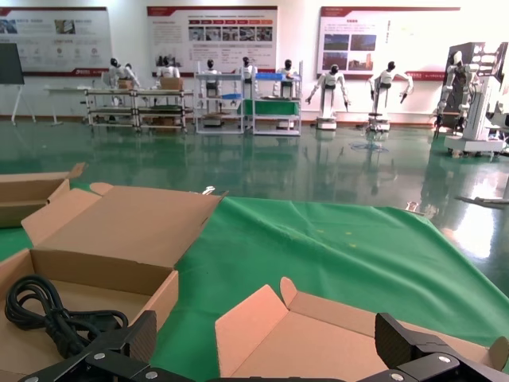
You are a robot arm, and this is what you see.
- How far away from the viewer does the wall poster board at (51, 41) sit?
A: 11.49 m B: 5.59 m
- B
